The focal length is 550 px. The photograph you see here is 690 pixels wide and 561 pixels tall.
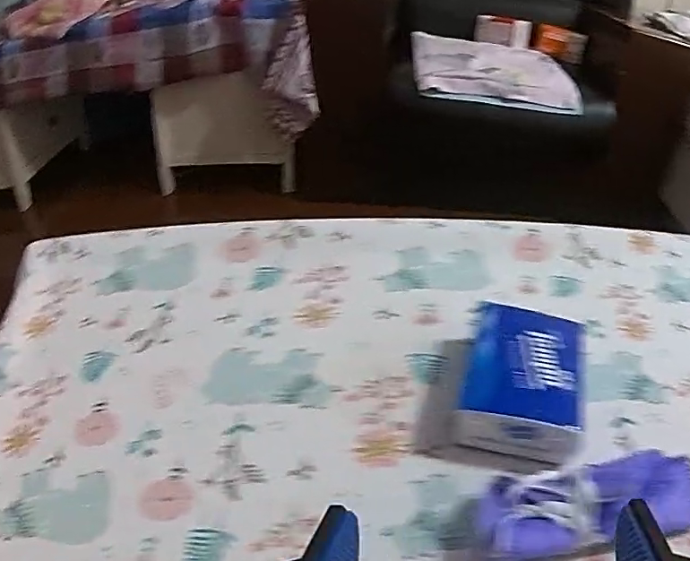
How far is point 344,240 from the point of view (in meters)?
0.346

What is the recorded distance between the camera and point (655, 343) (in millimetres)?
277

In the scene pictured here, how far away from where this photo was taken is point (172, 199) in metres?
1.462

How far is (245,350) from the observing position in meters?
0.281

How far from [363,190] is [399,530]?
3.932 feet

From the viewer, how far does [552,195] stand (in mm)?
1276

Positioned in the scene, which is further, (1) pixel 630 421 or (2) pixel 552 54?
(2) pixel 552 54

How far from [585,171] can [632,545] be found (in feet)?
4.231

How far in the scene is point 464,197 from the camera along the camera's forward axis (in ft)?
4.310

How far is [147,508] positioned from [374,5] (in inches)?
44.10

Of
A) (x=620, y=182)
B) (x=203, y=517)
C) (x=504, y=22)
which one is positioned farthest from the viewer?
(x=504, y=22)

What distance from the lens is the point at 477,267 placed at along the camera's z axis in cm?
33.1

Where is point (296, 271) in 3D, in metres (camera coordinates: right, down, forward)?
(-0.029, -0.005, 0.331)

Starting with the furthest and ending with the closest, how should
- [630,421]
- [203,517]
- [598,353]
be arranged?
[598,353], [630,421], [203,517]

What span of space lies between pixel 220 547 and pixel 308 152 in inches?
46.90

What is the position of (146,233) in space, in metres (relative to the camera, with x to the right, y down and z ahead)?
(-0.135, -0.035, 0.355)

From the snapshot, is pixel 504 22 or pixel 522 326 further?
pixel 504 22

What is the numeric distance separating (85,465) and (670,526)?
25.7 centimetres

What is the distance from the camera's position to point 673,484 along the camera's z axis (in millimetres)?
183

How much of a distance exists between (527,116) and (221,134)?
75.6 cm

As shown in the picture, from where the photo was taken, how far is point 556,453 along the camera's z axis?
21.0 centimetres

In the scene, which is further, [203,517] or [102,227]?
[102,227]

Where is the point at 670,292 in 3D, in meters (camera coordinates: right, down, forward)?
(0.210, 0.002, 0.314)
